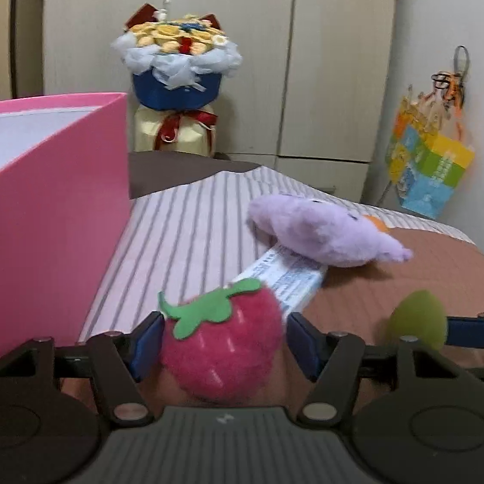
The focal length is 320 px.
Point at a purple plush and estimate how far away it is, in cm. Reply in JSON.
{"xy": [333, 235], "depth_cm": 18.3}
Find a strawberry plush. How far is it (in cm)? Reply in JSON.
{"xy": [220, 340], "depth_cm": 12.9}
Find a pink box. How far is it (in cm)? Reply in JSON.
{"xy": [12, 264], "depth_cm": 9.8}
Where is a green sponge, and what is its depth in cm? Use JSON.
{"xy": [419, 315], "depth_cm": 15.2}
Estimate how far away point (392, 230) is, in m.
0.31
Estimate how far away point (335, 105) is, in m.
0.90
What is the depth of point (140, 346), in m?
0.11
